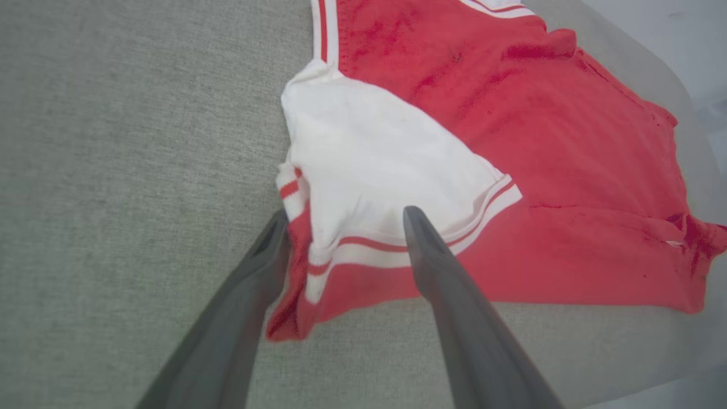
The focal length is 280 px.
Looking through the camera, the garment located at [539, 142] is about 22.2cm away.
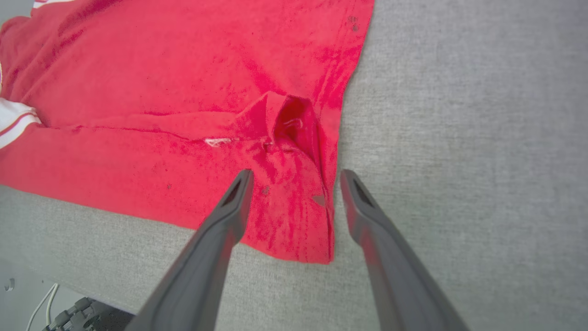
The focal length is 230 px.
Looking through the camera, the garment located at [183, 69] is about 17.6cm away.
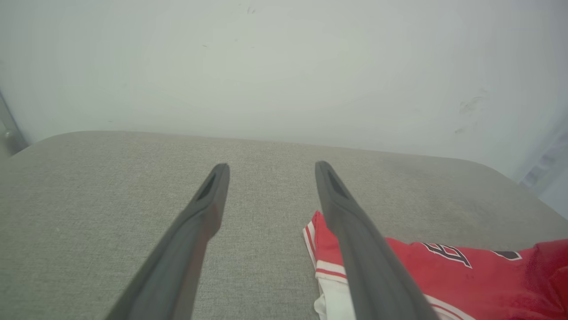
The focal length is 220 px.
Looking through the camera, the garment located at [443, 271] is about 25.1cm away.
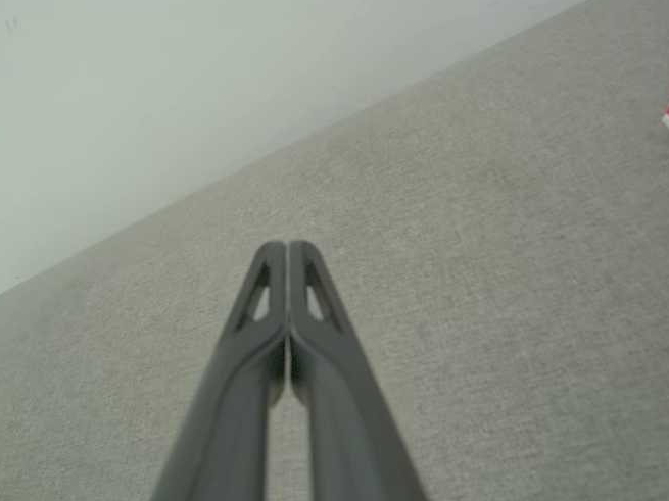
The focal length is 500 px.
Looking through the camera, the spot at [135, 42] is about 61.1cm away.
